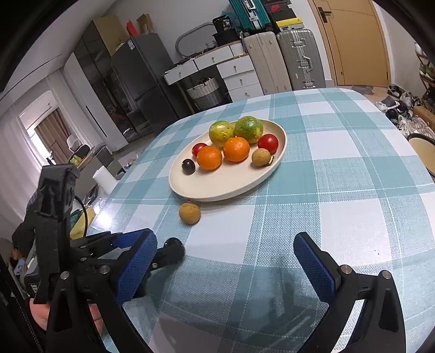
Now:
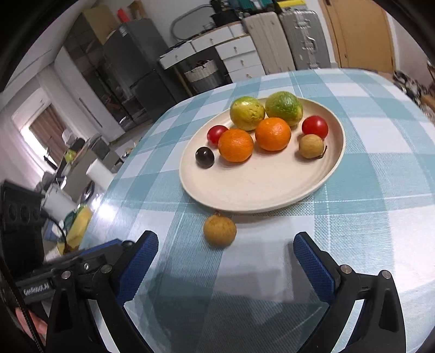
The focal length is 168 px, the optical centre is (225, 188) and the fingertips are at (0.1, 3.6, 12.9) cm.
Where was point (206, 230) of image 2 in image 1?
[180, 211]
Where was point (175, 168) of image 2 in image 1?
[168, 175]
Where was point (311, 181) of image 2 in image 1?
[256, 182]
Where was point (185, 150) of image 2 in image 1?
[175, 161]
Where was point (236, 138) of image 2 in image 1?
[209, 153]
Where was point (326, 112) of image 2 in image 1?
[280, 130]
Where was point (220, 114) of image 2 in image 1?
[204, 134]
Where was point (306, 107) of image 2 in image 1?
[268, 127]
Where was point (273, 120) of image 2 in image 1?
[236, 139]
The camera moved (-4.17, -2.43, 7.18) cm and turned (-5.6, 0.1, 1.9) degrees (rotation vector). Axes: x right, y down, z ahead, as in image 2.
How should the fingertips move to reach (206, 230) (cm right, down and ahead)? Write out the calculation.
Same point in image 1: (180, 211)
Lens distortion: small
Corrected for the turn = (180, 211) rotated by (5.6, -0.1, -1.9) degrees = (181, 196)
Disparity in y = 196 - 230 = -34 px
Pixels from centre = 196 - 188 = 8 px
Depth = (focal length × move down - pixels from centre × move ahead) / disparity = (168 × (-2.43) - 8 × 7.18) / (-34) = (-408.24 - 57.44) / (-34) = -465.68 / (-34) = 13.7 cm
Right of the camera = (x - centre x) × depth / focal length = (206 - 225) × 13.7 / 168 = -1.5 cm
Down from the camera = (y - centre y) × depth / focal length = (230 - 188) × 13.7 / 168 = 3.4 cm
From the fingertips = (right, down, depth) - fingertips = (-1.5, 3.4, 13.7) - (0.1, 3.6, 12.9) = (-1.6, -0.2, 0.8) cm
If I closed now, would that point be between the fingertips? maybe
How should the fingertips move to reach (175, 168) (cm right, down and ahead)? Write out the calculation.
Same point in image 1: (168, 175)
Lens distortion: small
Corrected for the turn = (168, 175) rotated by (5.6, -0.1, -1.9) degrees = (166, 160)
Disparity in x = 166 - 175 = -9 px, too small to triangulate
Estimated depth ≈ 26.1 cm
Right of the camera ≈ -8.0 cm
Down from the camera ≈ -3.1 cm
From the fingertips = (right, down, depth) - fingertips = (-8.0, -3.1, 26.1) - (0.1, 3.6, 12.9) = (-8.1, -6.7, 13.2) cm
If I closed now, would that point be between the fingertips? no
